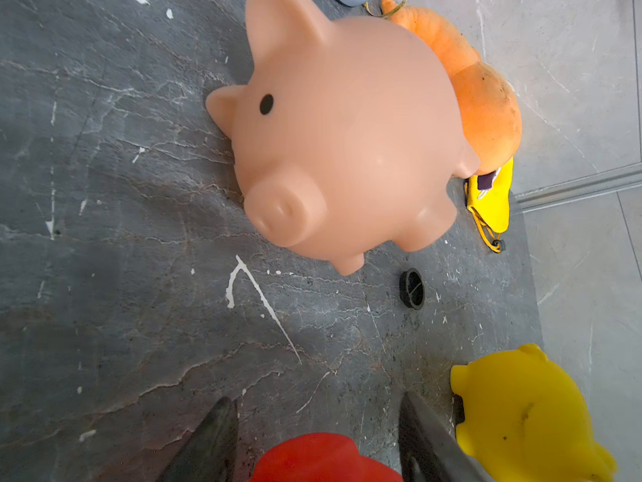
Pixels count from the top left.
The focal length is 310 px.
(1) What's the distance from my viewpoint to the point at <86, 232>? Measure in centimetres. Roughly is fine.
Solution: 12 cm.
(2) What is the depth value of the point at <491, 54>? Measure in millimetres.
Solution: It's 471 mm away.
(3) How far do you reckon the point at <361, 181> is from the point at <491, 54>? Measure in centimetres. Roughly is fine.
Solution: Estimated: 48 cm.
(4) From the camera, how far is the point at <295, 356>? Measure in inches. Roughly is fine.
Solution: Depth: 7 in.
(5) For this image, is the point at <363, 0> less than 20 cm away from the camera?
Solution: No
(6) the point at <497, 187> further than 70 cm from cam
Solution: No
